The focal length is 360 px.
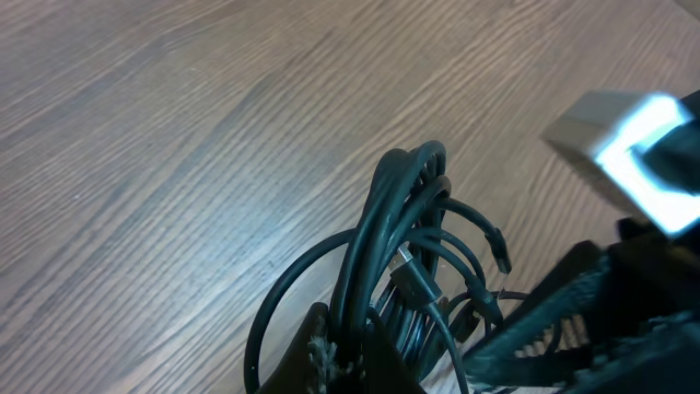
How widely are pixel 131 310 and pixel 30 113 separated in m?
0.196

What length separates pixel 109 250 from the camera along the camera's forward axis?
28.6 centimetres

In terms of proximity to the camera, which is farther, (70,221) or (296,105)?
(296,105)

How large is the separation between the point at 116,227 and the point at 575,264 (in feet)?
1.061

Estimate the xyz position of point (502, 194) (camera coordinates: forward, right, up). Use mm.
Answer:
(384, 164, 4)

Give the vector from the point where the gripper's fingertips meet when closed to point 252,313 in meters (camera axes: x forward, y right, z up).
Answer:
(0.199, -0.081, -0.062)

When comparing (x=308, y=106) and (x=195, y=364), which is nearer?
(x=195, y=364)

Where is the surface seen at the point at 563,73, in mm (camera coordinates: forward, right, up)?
(463, 280, 163)

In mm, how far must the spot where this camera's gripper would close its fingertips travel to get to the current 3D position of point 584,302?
108

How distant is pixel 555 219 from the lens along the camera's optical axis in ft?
1.273

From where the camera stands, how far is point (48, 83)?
1.041 ft

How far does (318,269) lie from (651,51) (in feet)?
1.904

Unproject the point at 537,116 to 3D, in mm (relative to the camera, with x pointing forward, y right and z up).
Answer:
(430, 227, 99)

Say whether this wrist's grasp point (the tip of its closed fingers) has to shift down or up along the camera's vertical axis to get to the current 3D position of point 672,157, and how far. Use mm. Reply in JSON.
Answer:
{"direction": "up", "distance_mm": 44}

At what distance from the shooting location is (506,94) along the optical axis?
16.93 inches

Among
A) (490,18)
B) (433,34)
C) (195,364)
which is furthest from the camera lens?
(490,18)

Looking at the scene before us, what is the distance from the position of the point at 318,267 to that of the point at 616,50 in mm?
521

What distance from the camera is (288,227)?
1.060ft

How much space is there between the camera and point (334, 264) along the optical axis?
32.1cm

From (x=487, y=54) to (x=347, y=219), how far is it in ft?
0.941

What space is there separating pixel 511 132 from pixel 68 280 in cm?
45.2

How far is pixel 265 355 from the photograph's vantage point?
0.941ft

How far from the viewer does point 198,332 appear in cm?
28.1

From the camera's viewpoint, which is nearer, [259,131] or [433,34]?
[259,131]

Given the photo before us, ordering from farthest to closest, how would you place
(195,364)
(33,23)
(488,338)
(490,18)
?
1. (490,18)
2. (33,23)
3. (195,364)
4. (488,338)

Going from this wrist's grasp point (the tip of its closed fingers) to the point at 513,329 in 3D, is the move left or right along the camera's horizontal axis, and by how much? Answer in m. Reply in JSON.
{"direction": "right", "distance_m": 0.070}

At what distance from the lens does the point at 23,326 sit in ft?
0.848
